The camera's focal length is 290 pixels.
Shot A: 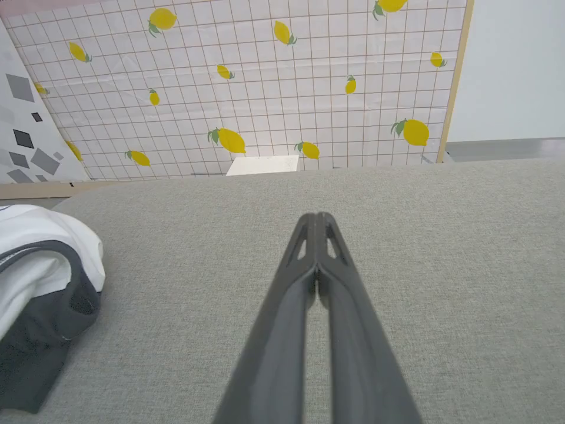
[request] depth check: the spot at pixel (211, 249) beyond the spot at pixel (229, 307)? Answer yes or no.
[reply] yes
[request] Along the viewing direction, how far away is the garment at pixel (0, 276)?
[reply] 8.3in
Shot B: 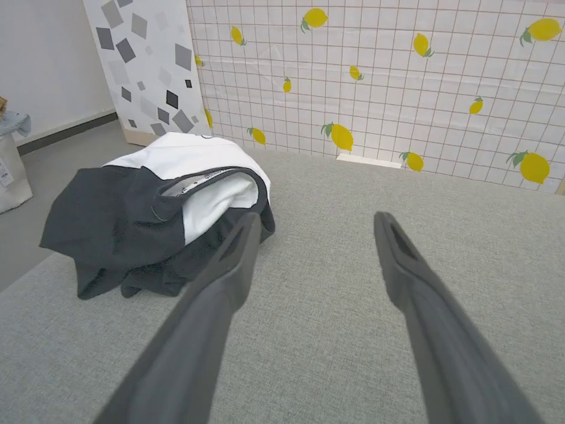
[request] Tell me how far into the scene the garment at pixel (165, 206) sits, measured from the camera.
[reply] 9.5in
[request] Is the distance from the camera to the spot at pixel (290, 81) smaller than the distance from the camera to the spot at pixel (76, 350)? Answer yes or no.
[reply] no
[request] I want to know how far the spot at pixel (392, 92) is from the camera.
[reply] 31.1in
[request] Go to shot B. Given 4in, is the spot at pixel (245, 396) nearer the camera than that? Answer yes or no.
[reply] no
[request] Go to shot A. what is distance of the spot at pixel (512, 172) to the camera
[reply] 14.4in
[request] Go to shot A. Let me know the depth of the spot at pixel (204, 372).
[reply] 8.5in
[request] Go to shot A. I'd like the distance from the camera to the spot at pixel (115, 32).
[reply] 29.1in
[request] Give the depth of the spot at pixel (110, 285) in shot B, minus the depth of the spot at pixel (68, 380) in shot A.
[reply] 1.8in
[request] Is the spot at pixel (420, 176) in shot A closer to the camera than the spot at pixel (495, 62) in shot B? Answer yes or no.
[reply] yes
